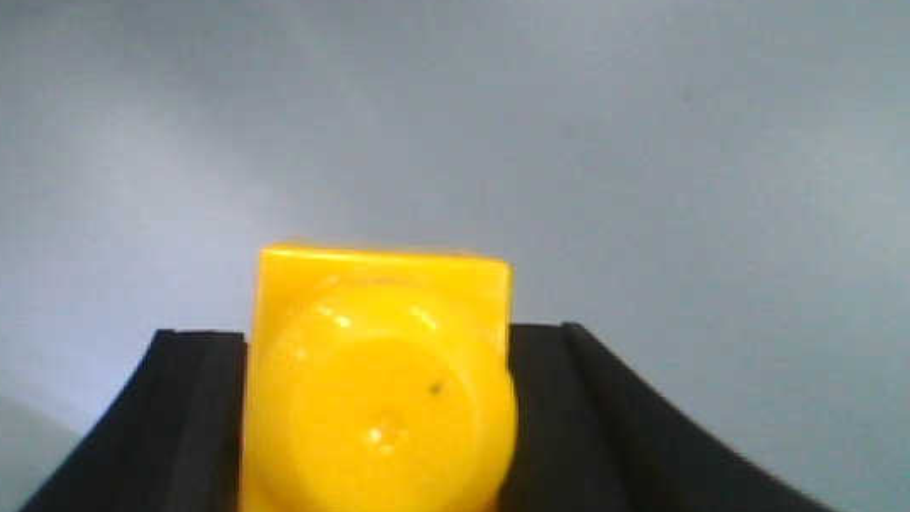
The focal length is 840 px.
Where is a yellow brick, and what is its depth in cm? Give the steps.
Position in the image: (377, 450)
Edges: (243, 421), (516, 432)
Size in pixels = √((516 - 243)² + (432 - 421)²) = 273 px
Physical size ≈ 3.5 cm
Depth = focal length · physical size / size in pixels = 840 · 3.5 / 273 = 10.8 cm
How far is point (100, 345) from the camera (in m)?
1.071
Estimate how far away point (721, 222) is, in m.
1.257
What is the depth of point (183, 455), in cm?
10.4
